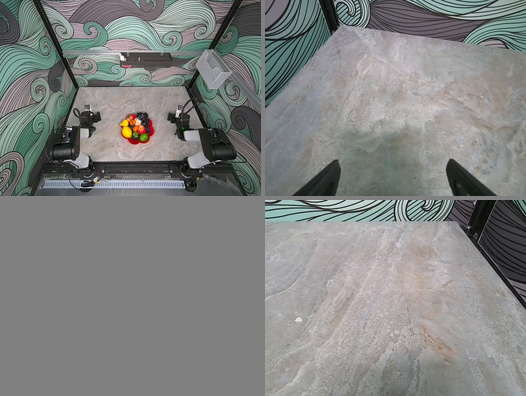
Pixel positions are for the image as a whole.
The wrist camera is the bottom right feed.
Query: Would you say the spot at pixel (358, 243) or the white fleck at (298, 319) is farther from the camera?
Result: The spot at pixel (358, 243).
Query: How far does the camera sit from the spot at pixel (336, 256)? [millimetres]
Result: 305 mm.
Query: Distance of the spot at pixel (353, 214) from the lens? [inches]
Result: 16.4 in.
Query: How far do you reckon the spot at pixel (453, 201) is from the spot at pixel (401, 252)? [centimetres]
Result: 21.2 cm.
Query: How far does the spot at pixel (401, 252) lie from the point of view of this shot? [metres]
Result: 0.332 m.
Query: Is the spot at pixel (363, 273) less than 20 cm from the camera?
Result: No.
